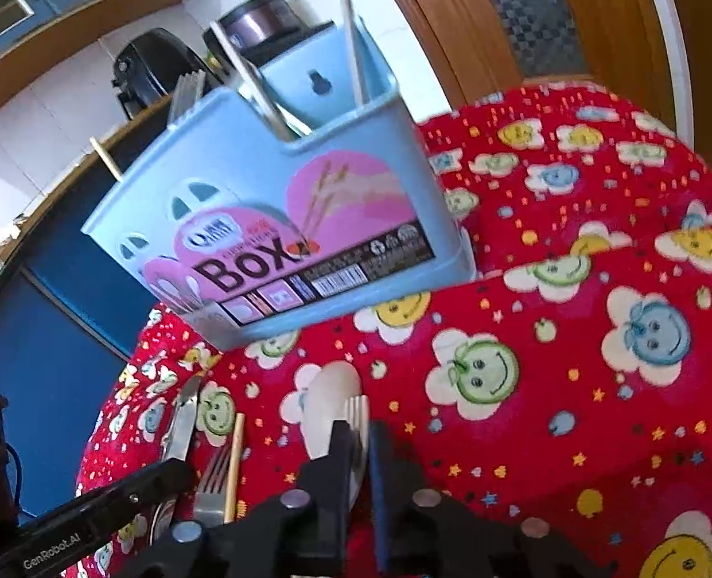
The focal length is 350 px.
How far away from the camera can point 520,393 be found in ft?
0.375

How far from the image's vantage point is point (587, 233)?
0.499 feet

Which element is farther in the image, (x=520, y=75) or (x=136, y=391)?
(x=520, y=75)

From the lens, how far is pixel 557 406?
0.340 ft

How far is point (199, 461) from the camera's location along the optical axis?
174 millimetres

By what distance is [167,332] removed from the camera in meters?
0.328

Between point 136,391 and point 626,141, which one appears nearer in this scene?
point 626,141

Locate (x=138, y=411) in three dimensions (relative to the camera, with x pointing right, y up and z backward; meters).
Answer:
(-0.179, -0.094, -0.235)

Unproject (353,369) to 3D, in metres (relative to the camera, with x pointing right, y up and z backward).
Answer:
(-0.001, -0.037, -0.160)

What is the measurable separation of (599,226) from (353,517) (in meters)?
0.180

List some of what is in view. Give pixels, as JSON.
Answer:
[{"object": "chopstick", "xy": [351, 29]}, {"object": "pale fork", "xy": [355, 419]}]

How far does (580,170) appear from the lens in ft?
0.634

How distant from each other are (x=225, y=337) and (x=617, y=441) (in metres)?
0.223

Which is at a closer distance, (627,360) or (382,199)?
(627,360)

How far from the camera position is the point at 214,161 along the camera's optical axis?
131mm

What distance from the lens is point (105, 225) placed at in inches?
6.32

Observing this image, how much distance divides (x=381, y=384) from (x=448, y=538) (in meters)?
0.092

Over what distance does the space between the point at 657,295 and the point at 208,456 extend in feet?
0.778
